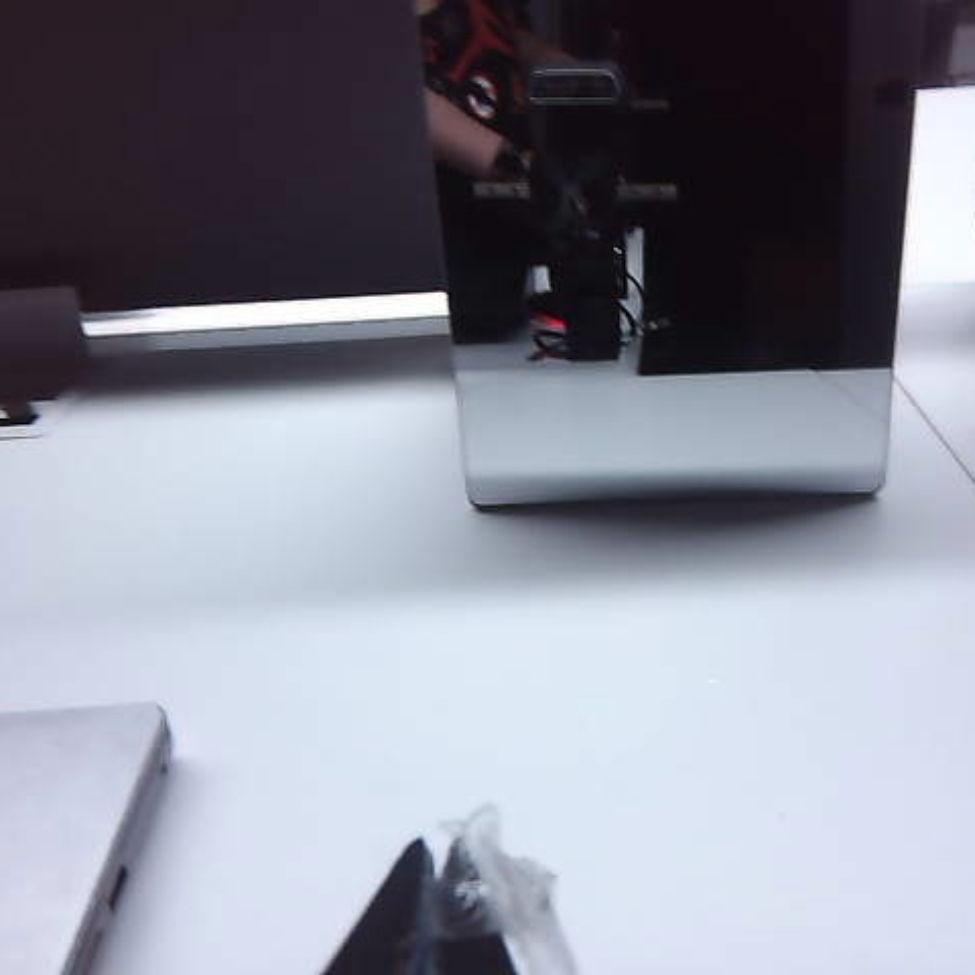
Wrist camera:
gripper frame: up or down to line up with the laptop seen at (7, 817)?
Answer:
down
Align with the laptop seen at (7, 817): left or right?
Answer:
left
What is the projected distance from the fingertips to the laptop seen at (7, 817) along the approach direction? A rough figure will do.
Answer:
12 cm
